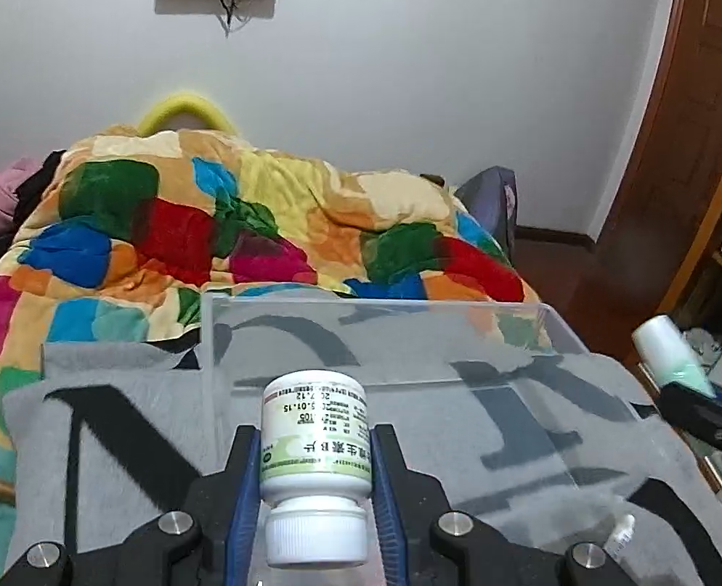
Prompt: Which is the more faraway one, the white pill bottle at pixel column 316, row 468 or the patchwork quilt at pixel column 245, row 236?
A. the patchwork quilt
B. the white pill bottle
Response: A

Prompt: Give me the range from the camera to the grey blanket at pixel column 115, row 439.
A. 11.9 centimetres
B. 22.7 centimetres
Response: B

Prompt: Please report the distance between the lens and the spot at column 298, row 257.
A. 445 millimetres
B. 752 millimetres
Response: B

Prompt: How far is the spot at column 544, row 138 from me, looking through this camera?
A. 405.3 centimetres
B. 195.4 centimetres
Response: B

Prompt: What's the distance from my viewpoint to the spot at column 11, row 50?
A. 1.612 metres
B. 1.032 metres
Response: B

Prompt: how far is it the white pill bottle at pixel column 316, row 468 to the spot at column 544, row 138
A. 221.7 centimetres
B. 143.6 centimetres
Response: A

